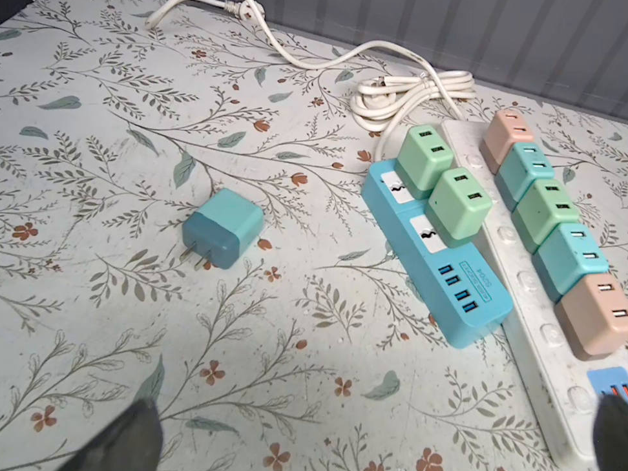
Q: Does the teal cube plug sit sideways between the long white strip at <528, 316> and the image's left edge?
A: yes
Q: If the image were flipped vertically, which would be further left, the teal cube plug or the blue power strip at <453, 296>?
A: the teal cube plug
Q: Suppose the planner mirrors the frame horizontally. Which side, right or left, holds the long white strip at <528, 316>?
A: left
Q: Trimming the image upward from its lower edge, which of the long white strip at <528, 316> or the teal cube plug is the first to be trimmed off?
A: the long white strip
